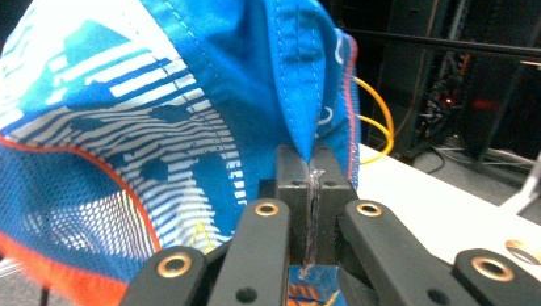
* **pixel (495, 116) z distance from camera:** 5 ft
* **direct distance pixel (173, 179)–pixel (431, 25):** 5 ft
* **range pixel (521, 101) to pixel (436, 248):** 6 ft
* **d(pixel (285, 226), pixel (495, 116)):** 6 ft
